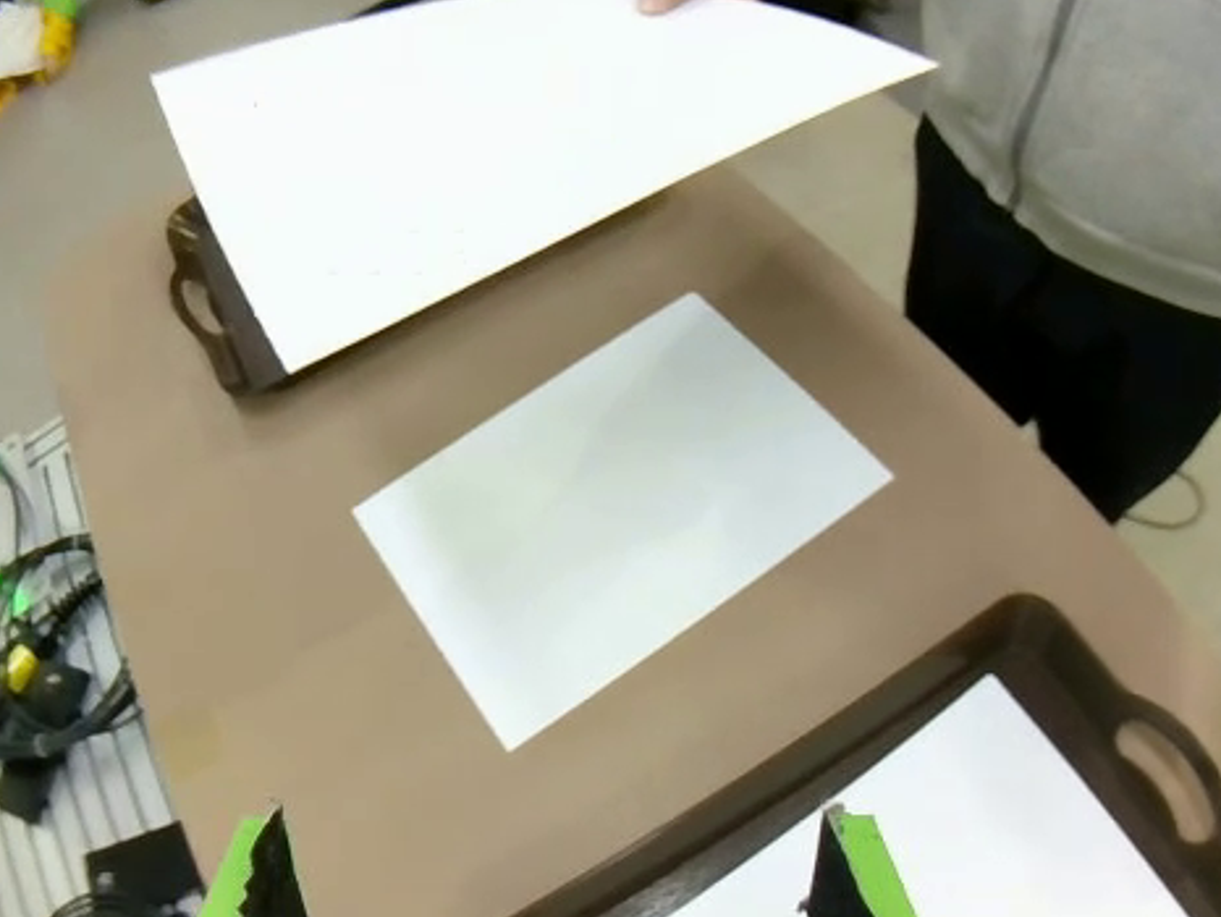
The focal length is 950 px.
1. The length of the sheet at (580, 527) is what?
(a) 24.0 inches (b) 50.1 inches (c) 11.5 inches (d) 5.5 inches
(c) 11.5 inches
